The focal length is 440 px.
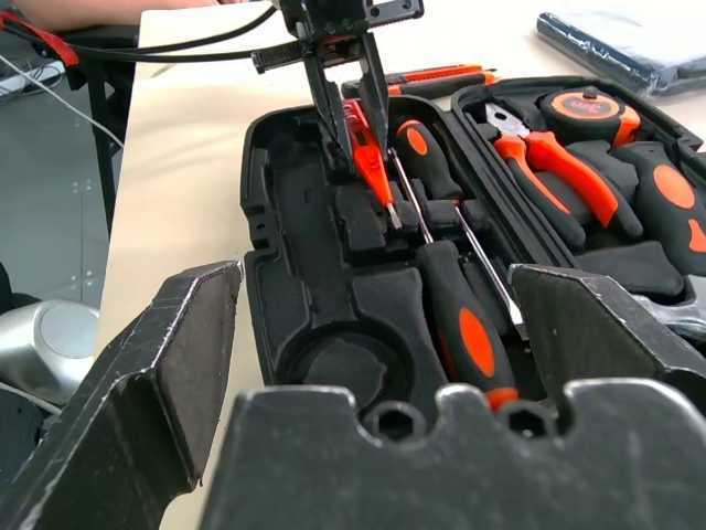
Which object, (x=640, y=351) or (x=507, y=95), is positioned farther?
(x=507, y=95)

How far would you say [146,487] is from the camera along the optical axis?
6.2 cm

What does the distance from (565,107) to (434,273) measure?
0.186 metres

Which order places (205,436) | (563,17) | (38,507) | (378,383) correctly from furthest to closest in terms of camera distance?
(563,17) → (378,383) → (205,436) → (38,507)

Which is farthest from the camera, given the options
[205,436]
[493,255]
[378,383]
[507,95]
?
[507,95]

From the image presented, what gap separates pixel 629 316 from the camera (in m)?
0.066

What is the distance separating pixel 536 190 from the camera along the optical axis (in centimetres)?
24.6

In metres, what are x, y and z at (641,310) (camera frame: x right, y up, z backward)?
(0.045, -0.008, -0.067)

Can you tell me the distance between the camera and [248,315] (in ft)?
0.756

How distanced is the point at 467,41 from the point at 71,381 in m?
0.502

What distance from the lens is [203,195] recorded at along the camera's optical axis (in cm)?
29.7

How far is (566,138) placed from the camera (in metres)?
0.297

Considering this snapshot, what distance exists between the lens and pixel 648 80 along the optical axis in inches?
14.43

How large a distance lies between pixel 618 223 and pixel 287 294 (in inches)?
7.13

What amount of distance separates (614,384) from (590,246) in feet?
0.677

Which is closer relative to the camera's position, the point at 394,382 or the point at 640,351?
the point at 640,351

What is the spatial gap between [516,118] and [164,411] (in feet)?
1.030

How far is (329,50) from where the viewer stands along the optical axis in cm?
25.5

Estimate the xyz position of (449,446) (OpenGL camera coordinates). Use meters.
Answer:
(0.010, -0.019, -0.045)

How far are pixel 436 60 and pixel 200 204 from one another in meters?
0.291

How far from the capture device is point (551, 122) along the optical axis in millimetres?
304

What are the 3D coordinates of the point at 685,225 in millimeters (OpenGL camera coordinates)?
(176, 19, -227)

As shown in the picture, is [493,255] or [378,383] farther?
[493,255]
